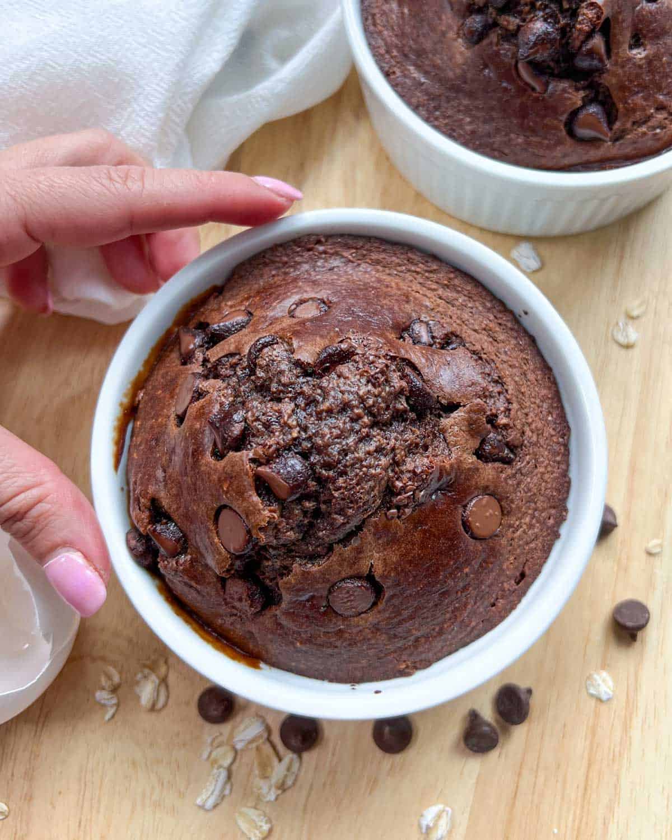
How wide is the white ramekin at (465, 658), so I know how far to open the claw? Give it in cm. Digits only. 10.5
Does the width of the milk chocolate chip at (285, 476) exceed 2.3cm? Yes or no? no
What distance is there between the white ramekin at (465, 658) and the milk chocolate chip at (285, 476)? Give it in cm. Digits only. 6.1
